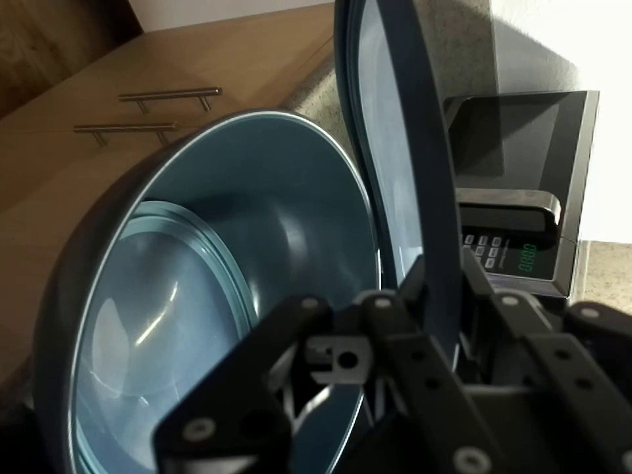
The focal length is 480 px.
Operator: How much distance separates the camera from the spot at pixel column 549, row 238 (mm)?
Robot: The range from the camera to the spot at pixel column 549, row 238 is 573 millimeters.
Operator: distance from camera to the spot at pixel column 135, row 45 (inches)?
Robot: Along the camera's viewing axis, the spot at pixel column 135, row 45 is 43.6 inches out.
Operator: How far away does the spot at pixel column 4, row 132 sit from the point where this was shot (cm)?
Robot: The estimated depth of the spot at pixel column 4, row 132 from the camera is 85.8 centimeters.
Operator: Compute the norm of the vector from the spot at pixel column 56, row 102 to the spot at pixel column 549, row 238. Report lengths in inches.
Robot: The segment joining the spot at pixel column 56, row 102 and the spot at pixel column 549, row 238 has a length of 33.7 inches.
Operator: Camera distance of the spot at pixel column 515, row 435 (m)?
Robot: The range from the camera to the spot at pixel column 515, row 435 is 0.082 meters.
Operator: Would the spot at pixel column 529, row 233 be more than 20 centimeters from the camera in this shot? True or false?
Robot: True
